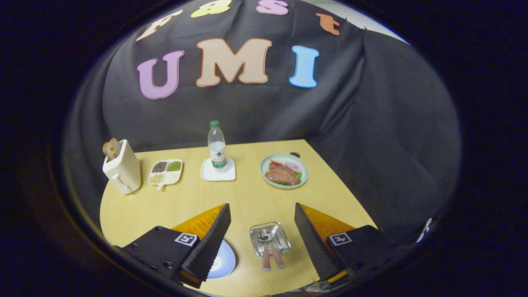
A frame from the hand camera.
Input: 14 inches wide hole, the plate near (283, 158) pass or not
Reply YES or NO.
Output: YES
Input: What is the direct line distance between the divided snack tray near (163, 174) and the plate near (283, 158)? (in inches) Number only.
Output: 21.1
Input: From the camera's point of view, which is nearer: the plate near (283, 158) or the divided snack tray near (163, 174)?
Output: divided snack tray
